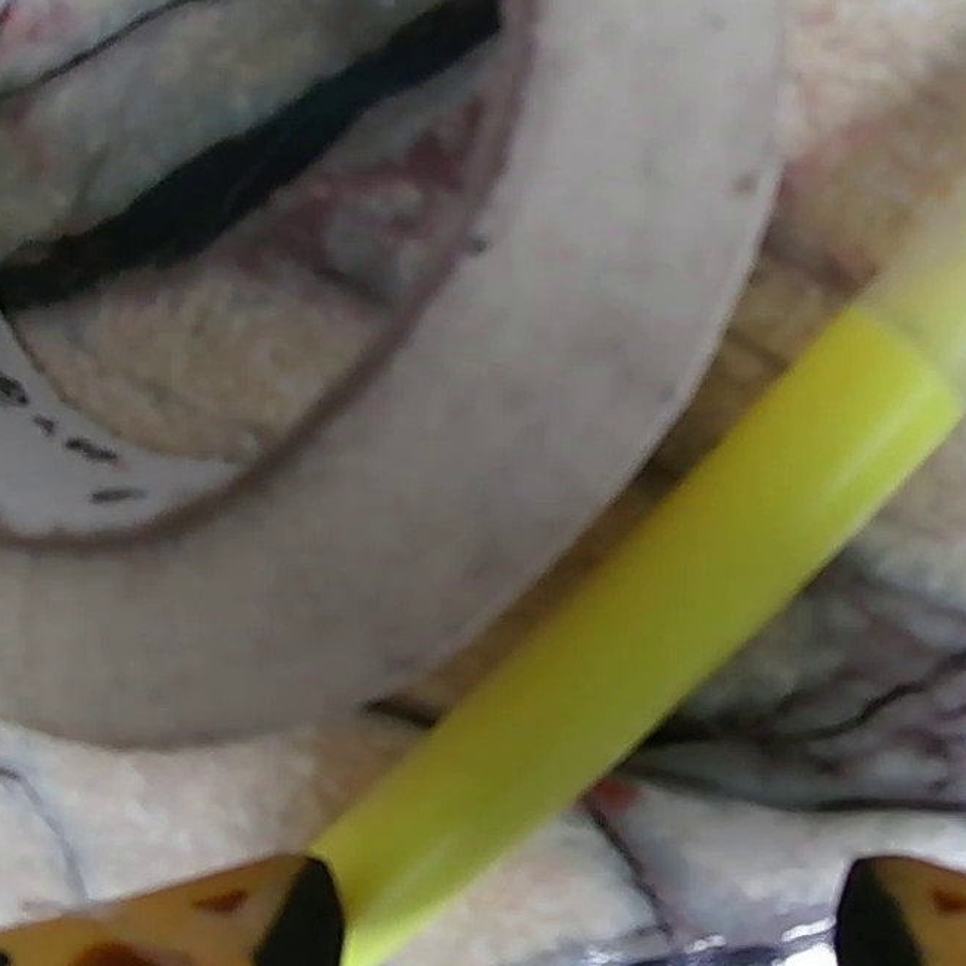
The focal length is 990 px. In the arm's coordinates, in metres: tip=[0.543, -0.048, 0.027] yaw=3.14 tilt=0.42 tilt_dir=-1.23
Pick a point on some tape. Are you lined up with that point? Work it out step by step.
Tape: at (648, 61)
Spot straight below the gripper: (545, 846)
Offset right in the image ≈ 0.011 m
Offset up in the image ≈ 0.071 m
Image right, in the arm's axes = (cos(yaw), sin(yaw)) = (cos(3.14), sin(3.14)) = (-1.000, 0.002)
Image up, in the arm's axes = (-sin(yaw), cos(yaw)) = (-0.002, -1.000)
Move = offset right × image right + offset up × image up = 0.011 × (-1.000, 0.002) + 0.071 × (-0.002, -1.000) = (-0.011, -0.071) m
Target = tip + move = (0.543, -0.048) + (-0.011, -0.071) = (0.532, -0.119) m
Length of the move = √((-0.011)² + (-0.071)²) = 0.072 m
Lined up (within 0.02 m)? 0.072 ≥ 0.02, so no
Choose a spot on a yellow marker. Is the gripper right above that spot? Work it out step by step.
Yellow marker: at (677, 592)
Spot straight below the gripper: (545, 846)
Offset right in the image ≈ 0.013 m
Offset up in the image ≈ 0.030 m
Image right, in the arm's axes = (cos(yaw), sin(yaw)) = (cos(3.14), sin(3.14)) = (-1.000, 0.002)
Image up, in the arm's axes = (-sin(yaw), cos(yaw)) = (-0.002, -1.000)
Move = offset right × image right + offset up × image up = 0.013 × (-1.000, 0.002) + 0.030 × (-0.002, -1.000) = (-0.013, -0.030) m
Target = tip + move = (0.543, -0.048) + (-0.013, -0.030) = (0.530, -0.078) m
Length of the move = √((-0.013)² + (-0.030)²) = 0.033 m
Lined up (within 0.02 m)? 0.033 ≥ 0.02, so no
